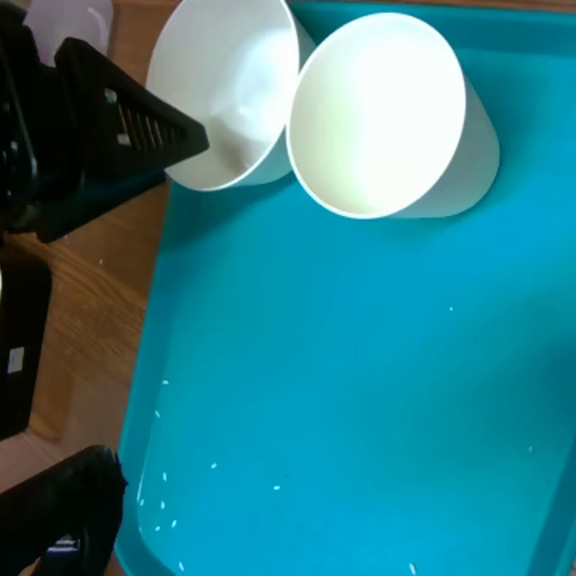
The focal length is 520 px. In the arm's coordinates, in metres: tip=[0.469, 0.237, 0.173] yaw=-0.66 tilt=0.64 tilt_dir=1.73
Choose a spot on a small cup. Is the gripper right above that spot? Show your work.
Small cup: pixel (391, 135)
Where the gripper would land: (539, 358)
Error right in the image ≈ -0.038 m
Error up in the image ≈ 0.090 m
Image right, in the arm's axes = (cos(yaw), sin(yaw)) = (cos(-0.66), sin(-0.66)) = (0.790, -0.613)
Image up, in the arm's axes = (-sin(yaw), cos(yaw)) = (0.613, 0.790)
Move = error right × image right + error up × image up = -0.038 × (0.790, -0.613) + 0.090 × (0.613, 0.790) = (0.025, 0.094) m
Target = tip + move = (0.469, 0.237) + (0.025, 0.094) = (0.494, 0.331) m
Length of the move = √(0.025² + 0.094²) = 0.097 m
Lined up (within 0.02 m)? 0.097 ≥ 0.02, so no
